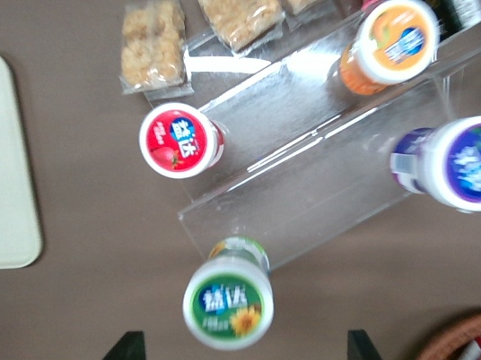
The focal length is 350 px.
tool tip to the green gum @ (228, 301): 2 inches
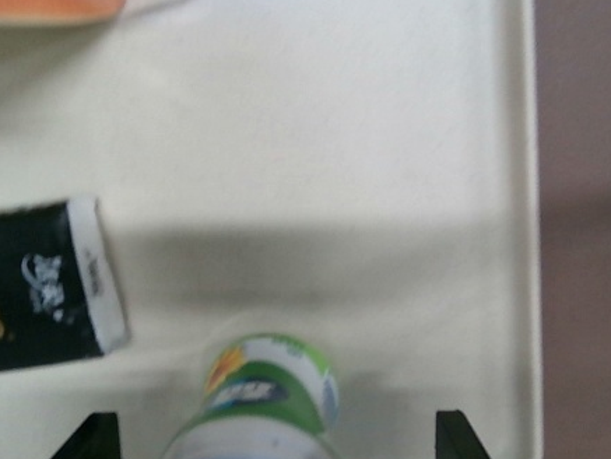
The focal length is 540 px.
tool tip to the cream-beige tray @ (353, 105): 4 inches
